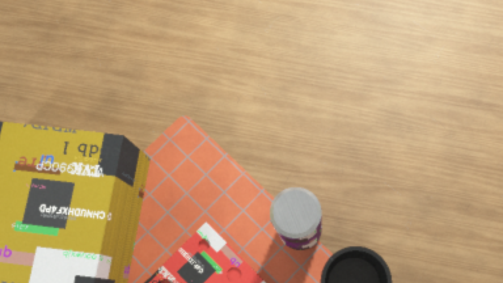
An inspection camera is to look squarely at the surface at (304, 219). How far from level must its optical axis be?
90°
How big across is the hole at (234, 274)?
0.7 inches
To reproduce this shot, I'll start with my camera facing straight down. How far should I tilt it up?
18°
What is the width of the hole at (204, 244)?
0.6 inches
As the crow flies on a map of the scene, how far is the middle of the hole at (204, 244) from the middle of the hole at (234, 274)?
2.0 inches
